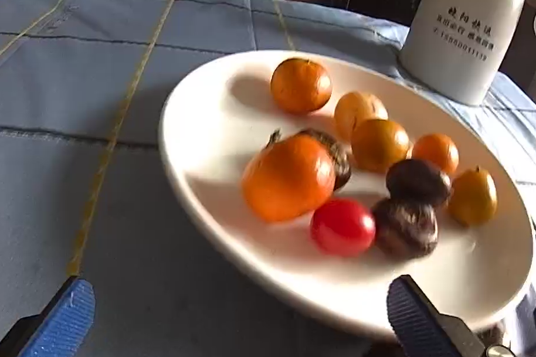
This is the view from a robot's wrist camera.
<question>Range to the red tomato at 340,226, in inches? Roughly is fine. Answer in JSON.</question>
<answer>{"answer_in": 6}</answer>
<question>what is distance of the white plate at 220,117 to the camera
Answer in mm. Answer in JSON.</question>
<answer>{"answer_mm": 244}</answer>
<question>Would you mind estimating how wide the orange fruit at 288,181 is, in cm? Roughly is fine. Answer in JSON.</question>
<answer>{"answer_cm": 5}</answer>
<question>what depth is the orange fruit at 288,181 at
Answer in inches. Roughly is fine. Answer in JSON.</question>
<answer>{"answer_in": 6}</answer>
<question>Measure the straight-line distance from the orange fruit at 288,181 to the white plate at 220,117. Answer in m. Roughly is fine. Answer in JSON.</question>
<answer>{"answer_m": 0.10}</answer>
